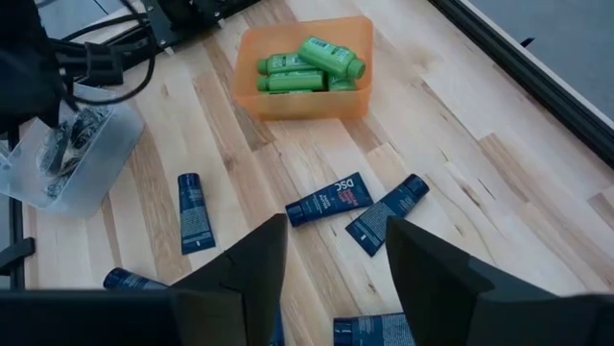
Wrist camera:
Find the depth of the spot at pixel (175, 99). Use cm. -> 52.2
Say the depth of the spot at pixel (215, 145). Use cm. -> 46.7
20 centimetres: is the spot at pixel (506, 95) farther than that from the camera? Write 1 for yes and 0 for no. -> 1
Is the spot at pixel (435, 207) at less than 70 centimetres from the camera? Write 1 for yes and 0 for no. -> 1
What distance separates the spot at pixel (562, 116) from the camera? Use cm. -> 37.6
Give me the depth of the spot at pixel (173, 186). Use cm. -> 45.2
